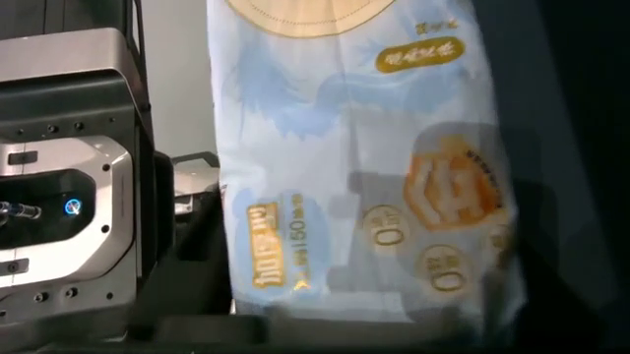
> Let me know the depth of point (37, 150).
Its depth is about 0.310 metres.
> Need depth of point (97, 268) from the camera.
Its depth is about 0.293 metres.
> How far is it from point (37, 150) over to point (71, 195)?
0.054 metres
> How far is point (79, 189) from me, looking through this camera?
That's 0.309 metres.
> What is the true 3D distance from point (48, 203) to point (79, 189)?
I'd say 0.034 metres.
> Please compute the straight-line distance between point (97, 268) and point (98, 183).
It comes to 0.079 metres.
